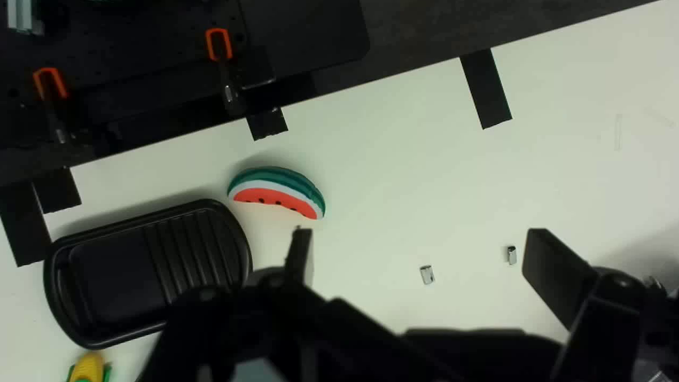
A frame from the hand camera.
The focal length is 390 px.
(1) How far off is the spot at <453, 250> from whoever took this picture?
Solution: The spot at <453, 250> sits about 57.1 cm away.
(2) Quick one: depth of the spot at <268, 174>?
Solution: The camera is 48.9 cm from the spot at <268, 174>.
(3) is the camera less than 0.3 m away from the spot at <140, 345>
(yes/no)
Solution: no
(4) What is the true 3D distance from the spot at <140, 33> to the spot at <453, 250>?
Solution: Roughly 50.3 cm in a straight line.
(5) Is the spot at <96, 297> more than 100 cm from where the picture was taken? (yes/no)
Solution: no
